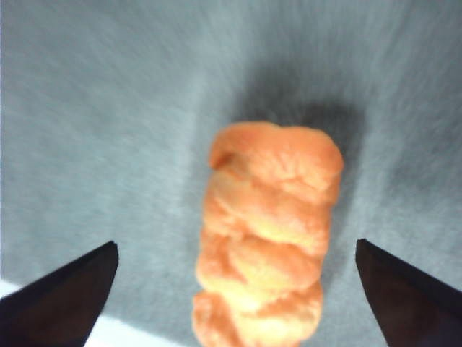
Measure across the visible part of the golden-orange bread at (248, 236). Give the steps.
Real span: about 5.3 cm
Endpoints: (201, 230), (327, 246)
Span in the image = sqrt((327 - 201)^2 + (246 - 230)^2) = 127 px
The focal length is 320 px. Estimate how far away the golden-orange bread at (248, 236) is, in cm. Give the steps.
Depth = focal length * real span / span in the image = 320 * 5.3 / 127 = 13.4 cm
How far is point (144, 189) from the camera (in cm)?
18.6
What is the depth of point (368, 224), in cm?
15.8
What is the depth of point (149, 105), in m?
0.176
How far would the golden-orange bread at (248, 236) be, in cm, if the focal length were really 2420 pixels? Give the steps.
Depth = focal length * real span / span in the image = 2420 * 5.3 / 127 = 101.0 cm
